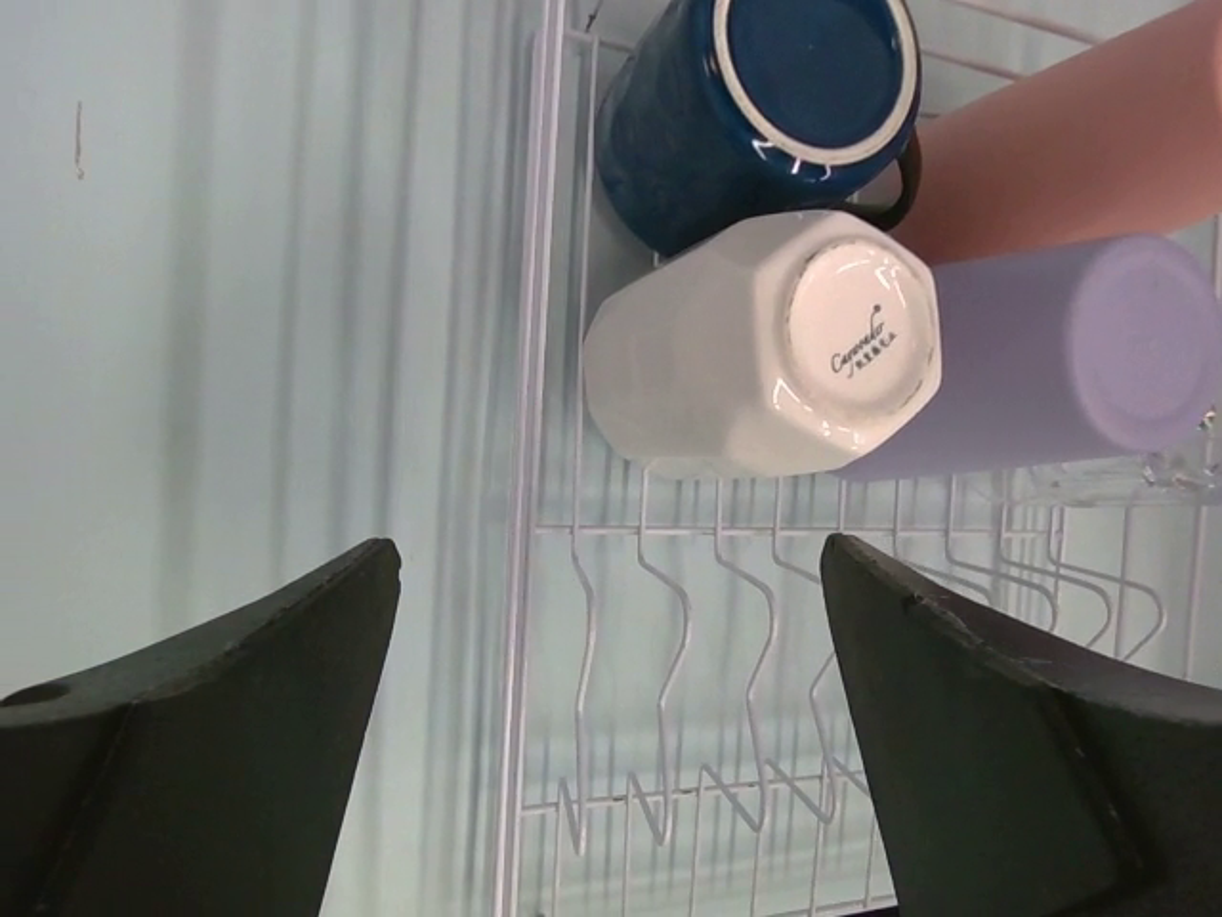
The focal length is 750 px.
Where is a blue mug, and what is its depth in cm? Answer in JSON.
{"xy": [749, 106], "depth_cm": 21.4}
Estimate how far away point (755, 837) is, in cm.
34.4
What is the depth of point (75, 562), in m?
0.253
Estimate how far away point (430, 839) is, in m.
0.296
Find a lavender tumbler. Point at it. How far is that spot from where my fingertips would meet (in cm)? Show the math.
Where the fingertips would meet: at (608, 553), depth ≈ 14.9 cm
Lavender tumbler: at (1079, 348), depth ≈ 19.5 cm
Ahead = object depth - fingertip depth = 19.5 - 14.9 = 4.6 cm
Right of the fingertips ≈ 12.4 cm
Down from the fingertips ≈ -4.8 cm
Straight-line distance = √(ahead² + right² + down²) = √(4.6² + 12.4² + (-4.8)²) = 14.1 cm
